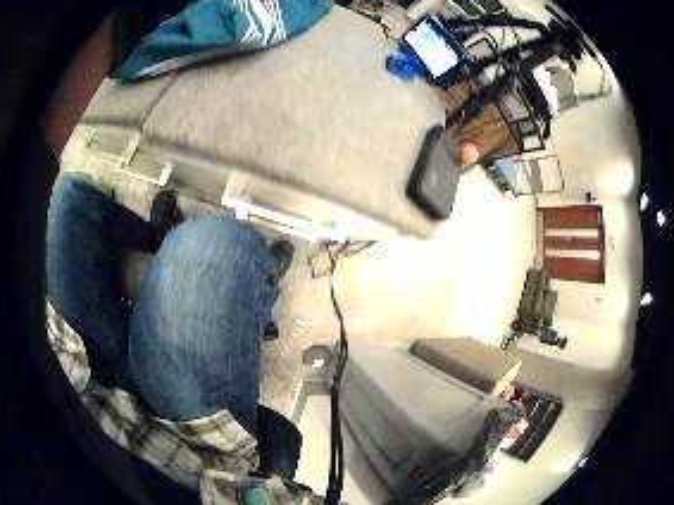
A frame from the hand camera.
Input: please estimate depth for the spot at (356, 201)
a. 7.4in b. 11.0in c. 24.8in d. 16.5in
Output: a. 7.4in
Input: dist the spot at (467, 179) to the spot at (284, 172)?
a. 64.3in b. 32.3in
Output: a. 64.3in
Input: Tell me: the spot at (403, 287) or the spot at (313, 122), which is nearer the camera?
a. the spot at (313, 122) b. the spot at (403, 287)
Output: a. the spot at (313, 122)
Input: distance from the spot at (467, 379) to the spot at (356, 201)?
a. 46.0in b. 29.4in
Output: a. 46.0in
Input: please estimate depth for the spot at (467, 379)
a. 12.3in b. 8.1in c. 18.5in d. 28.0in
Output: d. 28.0in
